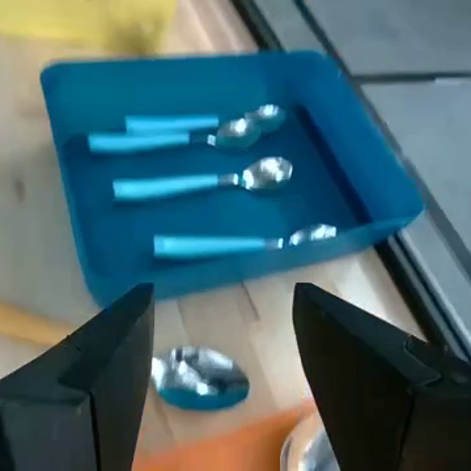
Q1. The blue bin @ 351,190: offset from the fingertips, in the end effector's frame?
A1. Right by 12.9 cm; down by 4.4 cm; forward by 27.5 cm

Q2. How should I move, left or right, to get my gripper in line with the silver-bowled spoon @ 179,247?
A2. Left

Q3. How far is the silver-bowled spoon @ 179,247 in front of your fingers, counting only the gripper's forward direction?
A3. ~19.8 cm

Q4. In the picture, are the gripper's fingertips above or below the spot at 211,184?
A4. Below

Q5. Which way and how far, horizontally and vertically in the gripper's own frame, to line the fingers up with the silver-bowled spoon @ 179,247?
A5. Left by 2.2 cm; down by 6.7 cm

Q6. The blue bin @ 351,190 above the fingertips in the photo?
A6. Yes

